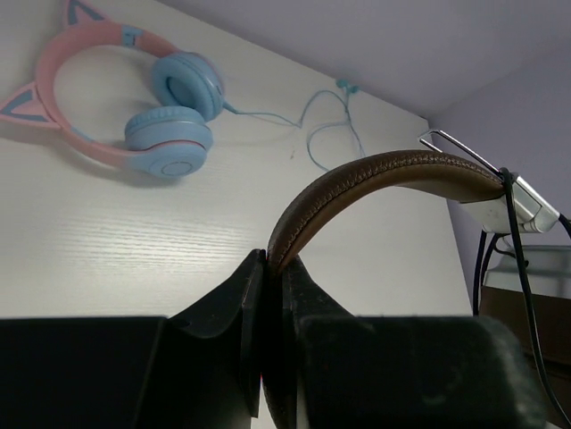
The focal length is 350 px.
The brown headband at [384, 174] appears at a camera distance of 12.3 cm.
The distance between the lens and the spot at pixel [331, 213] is 12.3 cm.
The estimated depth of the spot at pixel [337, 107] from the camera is 64.6 cm.
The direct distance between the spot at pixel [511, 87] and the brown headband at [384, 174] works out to 79.1 cm.
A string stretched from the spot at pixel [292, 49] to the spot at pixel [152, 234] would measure 40.1 cm.
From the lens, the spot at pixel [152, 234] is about 37.9 cm away.
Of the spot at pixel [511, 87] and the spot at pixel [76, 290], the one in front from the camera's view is the spot at pixel [76, 290].
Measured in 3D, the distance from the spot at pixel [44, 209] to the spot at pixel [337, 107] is 49.5 cm.
